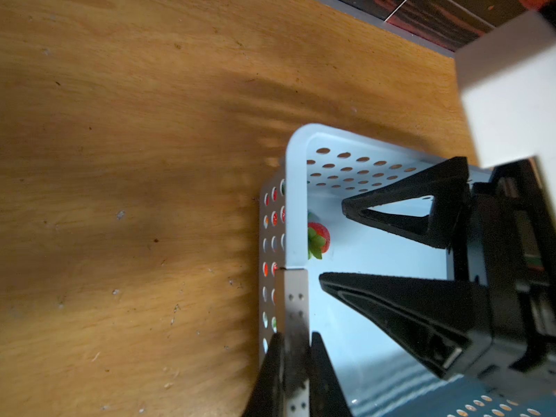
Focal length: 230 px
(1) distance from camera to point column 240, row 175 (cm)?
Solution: About 18.3 cm from the camera.
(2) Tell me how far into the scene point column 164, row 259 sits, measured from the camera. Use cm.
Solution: Maybe 15.2 cm.
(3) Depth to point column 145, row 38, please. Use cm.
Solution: That's 16.9 cm.
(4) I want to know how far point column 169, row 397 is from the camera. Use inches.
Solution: Approximately 5.6 in.
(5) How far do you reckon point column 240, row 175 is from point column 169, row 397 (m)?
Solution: Roughly 0.141 m.
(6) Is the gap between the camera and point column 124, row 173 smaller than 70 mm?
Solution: No
